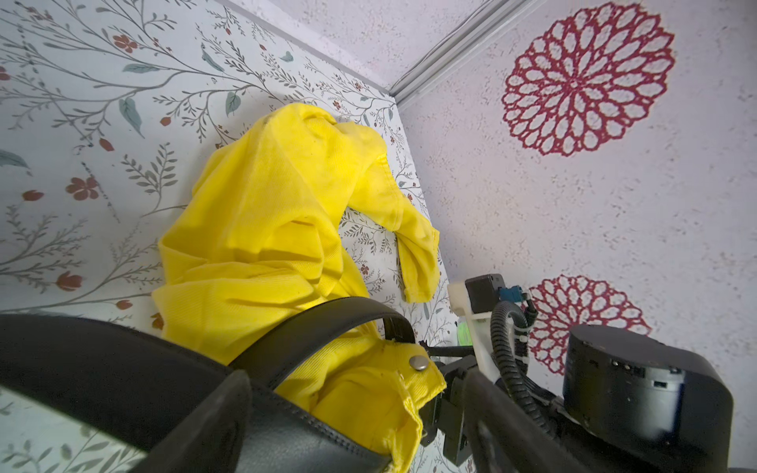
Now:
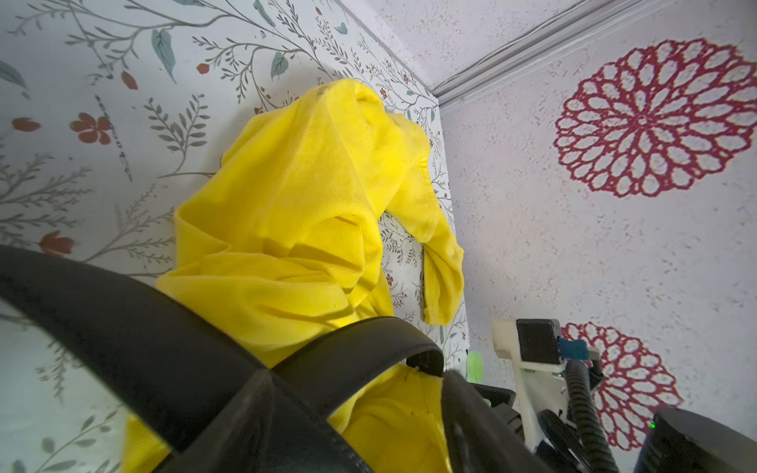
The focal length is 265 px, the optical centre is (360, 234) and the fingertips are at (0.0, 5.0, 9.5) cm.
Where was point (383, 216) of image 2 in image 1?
[350, 213]
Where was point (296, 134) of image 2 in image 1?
[249, 160]
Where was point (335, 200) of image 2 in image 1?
[287, 208]
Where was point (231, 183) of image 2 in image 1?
[202, 210]
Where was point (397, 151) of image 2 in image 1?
[347, 156]
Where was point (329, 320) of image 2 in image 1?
[297, 305]
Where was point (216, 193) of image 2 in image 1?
[191, 220]
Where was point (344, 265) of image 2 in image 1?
[306, 260]
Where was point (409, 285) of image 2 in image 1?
[386, 271]
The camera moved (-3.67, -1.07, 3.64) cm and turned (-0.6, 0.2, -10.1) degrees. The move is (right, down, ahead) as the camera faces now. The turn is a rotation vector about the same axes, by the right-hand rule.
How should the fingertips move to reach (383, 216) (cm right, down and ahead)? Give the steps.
In image 1: (350, 213)
Lens distortion: small
Corrected for the turn = (350, 213) rotated by (0.6, -0.2, 10.1) degrees = (353, 209)
Shift in x = 353 - 383 = -30 px
Pixels from centre = 353 - 360 = -7 px
Depth = (focal length · move right - pixels from centre · move ahead) / shift = (265 · (-3.67) - (-7) · 3.64) / (-30) = (-972.55 - (-25.48)) / (-30) = -947.07 / (-30) = 31.6 cm
Right of the camera ≈ 2.7 cm
Down from the camera ≈ -2.0 cm
From the fingertips = (right, down, depth) - fingertips = (2.7, -2.0, 31.6) - (0.0, 5.0, 9.5) = (2.7, -7.0, 22.1) cm
Between the fingers? no
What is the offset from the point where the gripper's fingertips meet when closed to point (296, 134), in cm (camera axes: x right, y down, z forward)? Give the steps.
In image 1: (249, 160)
Lens distortion: small
Corrected for the turn = (249, 160) rotated by (0.6, -0.2, 10.1) degrees = (263, 138)
Shift in x = 263 - 296 = -33 px
Pixels from centre = 263 - 360 = -97 px
Depth = (focal length · move right - pixels from centre · move ahead) / shift = (265 · (-3.67) - (-97) · 3.64) / (-33) = (-972.55 - (-353.08)) / (-33) = -619.47 / (-33) = 18.8 cm
Right of the camera ≈ -4.5 cm
Down from the camera ≈ -6.7 cm
From the fingertips = (right, down, depth) - fingertips = (-4.5, -6.7, 18.8) - (0.0, 5.0, 9.5) = (-4.5, -11.7, 9.3) cm
Between the fingers? no
